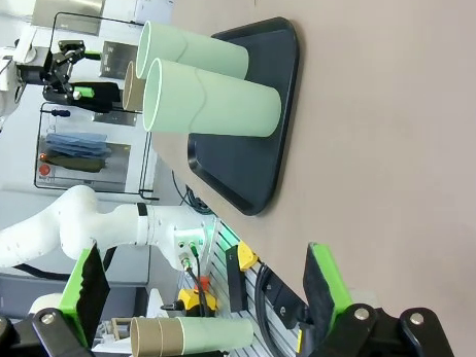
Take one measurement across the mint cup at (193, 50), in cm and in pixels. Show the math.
Real span ≈ 16.5 cm
Edges: (138, 50), (246, 50)
Span in the image = 246 - 138 = 108 px
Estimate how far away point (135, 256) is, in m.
4.85
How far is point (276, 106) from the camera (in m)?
0.45
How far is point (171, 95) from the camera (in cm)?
39.3
